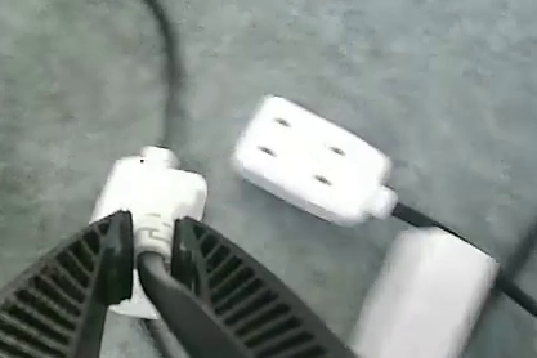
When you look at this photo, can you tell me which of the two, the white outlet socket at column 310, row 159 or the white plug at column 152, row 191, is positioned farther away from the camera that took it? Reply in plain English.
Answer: Between the white outlet socket at column 310, row 159 and the white plug at column 152, row 191, the more distant from the lens is the white outlet socket.
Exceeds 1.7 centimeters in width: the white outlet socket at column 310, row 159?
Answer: yep
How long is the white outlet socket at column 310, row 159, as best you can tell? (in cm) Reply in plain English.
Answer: The span of the white outlet socket at column 310, row 159 along its longest direction is 6.0 centimeters.
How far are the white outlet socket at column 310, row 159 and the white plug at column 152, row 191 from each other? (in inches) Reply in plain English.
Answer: From the white outlet socket at column 310, row 159 to the white plug at column 152, row 191 it is 3.0 inches.
